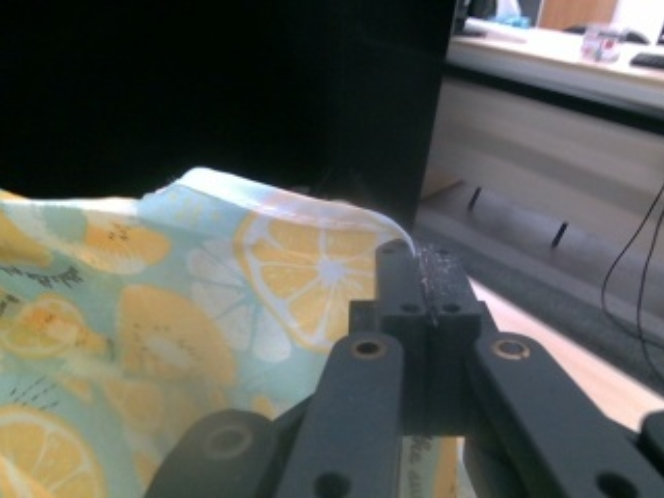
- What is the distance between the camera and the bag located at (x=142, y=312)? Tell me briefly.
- The bag located at (x=142, y=312) appears at a camera distance of 0.183 metres.
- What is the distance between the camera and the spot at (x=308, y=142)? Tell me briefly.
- The spot at (x=308, y=142) appears at a camera distance of 1.528 metres.
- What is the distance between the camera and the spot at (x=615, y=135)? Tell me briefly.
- The spot at (x=615, y=135) appears at a camera distance of 1.219 metres.
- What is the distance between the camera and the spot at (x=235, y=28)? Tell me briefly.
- The spot at (x=235, y=28) appears at a camera distance of 1.128 metres.
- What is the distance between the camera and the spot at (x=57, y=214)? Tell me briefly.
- The spot at (x=57, y=214) appears at a camera distance of 0.176 metres.
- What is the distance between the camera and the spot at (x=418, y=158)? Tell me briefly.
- The spot at (x=418, y=158) appears at a camera distance of 1.392 metres.
